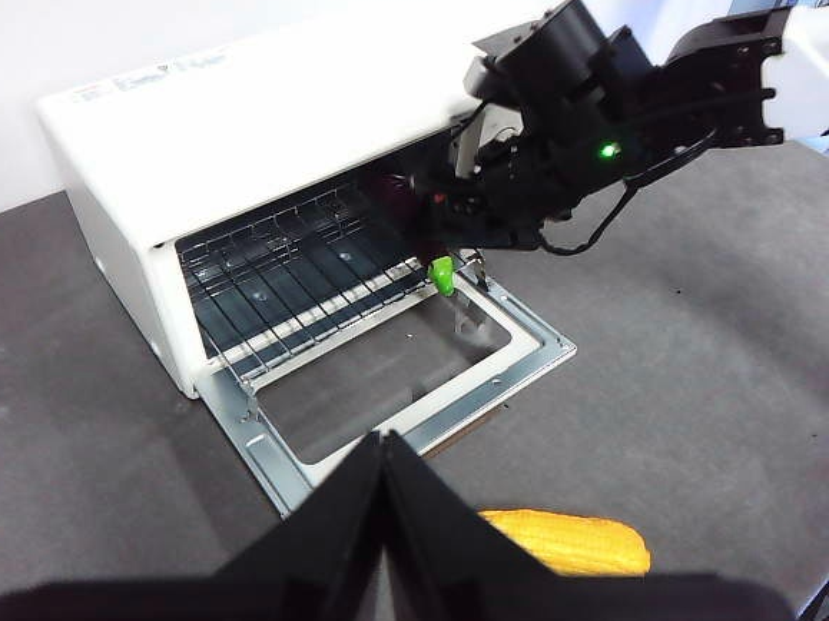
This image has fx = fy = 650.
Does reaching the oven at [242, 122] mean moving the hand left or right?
left
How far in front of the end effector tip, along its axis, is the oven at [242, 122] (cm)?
41.7 centimeters
